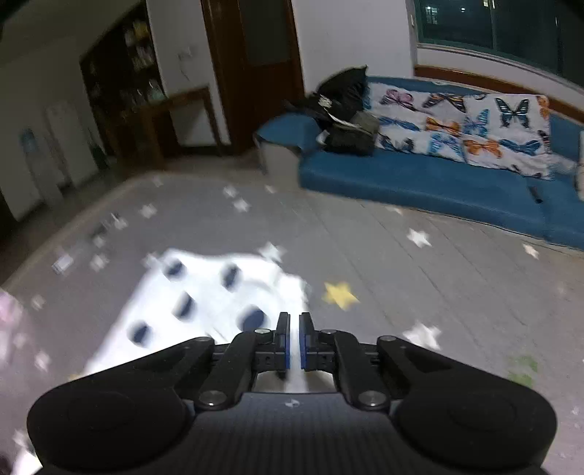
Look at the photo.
Estimate the real-world distance between the point at x=208, y=206 and the point at x=171, y=301. (Unit: cm) Roughly is fine. Answer in JSON.

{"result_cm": 18}

Find the distance between the point at x=247, y=31 and the camera. (Unit: cm) Roughly is fine. Answer in JSON.

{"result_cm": 172}

How far is the point at x=154, y=277 from where the picture was taken? (Unit: cm) Roughly is fine. Answer in JSON.

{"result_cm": 21}

